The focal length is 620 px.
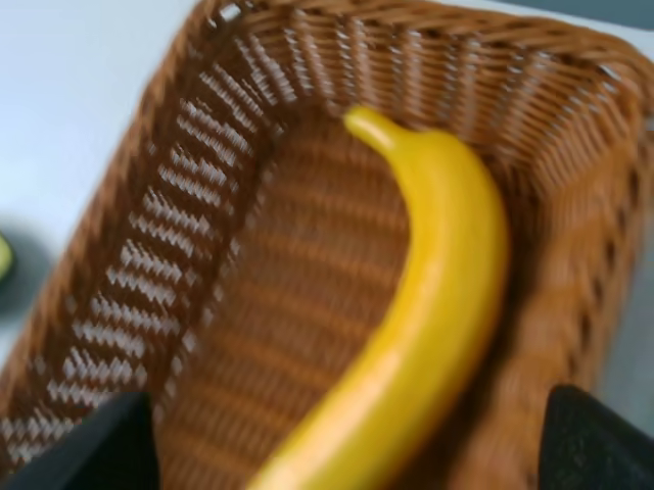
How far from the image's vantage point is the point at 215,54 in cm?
28.0

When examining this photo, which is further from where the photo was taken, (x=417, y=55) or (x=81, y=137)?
(x=81, y=137)

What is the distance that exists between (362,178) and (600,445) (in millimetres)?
219

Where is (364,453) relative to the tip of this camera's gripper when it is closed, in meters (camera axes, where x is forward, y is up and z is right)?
(0.102, -0.044, 0.010)

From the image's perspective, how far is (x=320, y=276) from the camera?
0.975 feet

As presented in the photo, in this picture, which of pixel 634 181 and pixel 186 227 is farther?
pixel 186 227

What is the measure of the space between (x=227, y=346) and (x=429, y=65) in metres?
0.157

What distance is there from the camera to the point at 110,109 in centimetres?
34.7

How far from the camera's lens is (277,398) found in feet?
0.943

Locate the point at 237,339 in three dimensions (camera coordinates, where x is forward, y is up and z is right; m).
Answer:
(0.298, -0.045, -0.044)

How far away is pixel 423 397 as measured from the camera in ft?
0.739

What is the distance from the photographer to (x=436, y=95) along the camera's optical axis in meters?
0.265

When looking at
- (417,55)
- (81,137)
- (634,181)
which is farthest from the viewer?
(81,137)

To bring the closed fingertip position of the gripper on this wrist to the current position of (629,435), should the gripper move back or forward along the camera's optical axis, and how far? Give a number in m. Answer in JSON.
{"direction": "back", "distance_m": 0.024}

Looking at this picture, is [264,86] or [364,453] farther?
[264,86]

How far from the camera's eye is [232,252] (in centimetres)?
30.9

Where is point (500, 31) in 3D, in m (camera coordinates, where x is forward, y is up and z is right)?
(0.224, 0.077, 0.061)

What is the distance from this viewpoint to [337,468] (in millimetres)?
223

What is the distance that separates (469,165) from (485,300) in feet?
0.193

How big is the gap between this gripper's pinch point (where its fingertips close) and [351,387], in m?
0.114

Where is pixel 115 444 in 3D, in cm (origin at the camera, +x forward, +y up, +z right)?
(9.9, -3.1, -3.4)

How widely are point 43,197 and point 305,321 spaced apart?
0.540 ft

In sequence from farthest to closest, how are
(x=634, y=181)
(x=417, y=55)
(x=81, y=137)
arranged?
(x=81, y=137), (x=417, y=55), (x=634, y=181)

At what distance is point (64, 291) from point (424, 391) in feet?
0.466

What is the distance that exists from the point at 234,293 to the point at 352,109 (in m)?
0.106

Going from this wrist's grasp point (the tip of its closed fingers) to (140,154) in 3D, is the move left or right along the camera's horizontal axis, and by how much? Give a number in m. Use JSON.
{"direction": "left", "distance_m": 0.080}

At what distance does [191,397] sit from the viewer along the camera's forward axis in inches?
11.63
